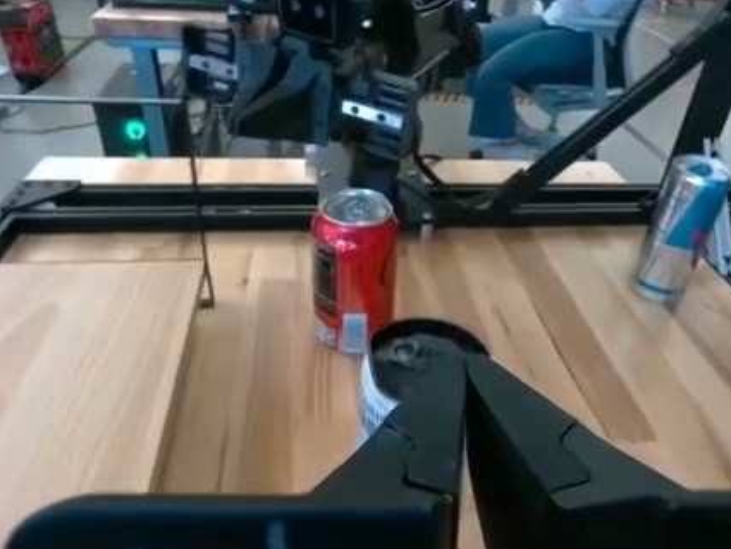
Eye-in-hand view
Pick the nearer of the spot at pixel (28, 57) and the spot at pixel (269, 520). Reply in plain English.
Weighing the spot at pixel (28, 57) against the spot at pixel (269, 520) for camera distance, the nearer is the spot at pixel (269, 520).

Along the viewing direction, how far away is the spot at pixel (222, 388)? Reply in plain English.
The camera sees the spot at pixel (222, 388) at a depth of 428mm.

Need to know the nearer one: the spot at pixel (652, 71) or the spot at pixel (539, 31). Reply in plain English.
Between the spot at pixel (652, 71) and the spot at pixel (539, 31), the one more in the foreground is the spot at pixel (652, 71).

Tell me the distance from the viewpoint to the spot at pixel (504, 234). Reply in plain English.
Along the camera's viewing axis, the spot at pixel (504, 234) is 623mm out.

